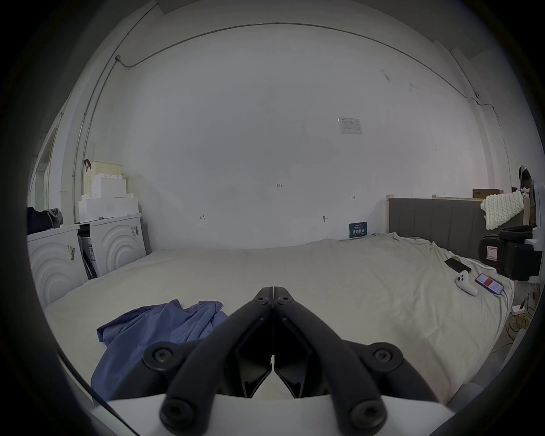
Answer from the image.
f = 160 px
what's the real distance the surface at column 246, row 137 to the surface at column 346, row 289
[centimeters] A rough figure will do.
122 cm
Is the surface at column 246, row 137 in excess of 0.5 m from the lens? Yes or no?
Yes
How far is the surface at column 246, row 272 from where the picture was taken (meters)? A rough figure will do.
0.74 m
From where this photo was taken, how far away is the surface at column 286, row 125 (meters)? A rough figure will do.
1.16 m
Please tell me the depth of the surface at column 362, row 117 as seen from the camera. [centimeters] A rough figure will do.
114 cm
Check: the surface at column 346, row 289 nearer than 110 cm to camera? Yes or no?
Yes
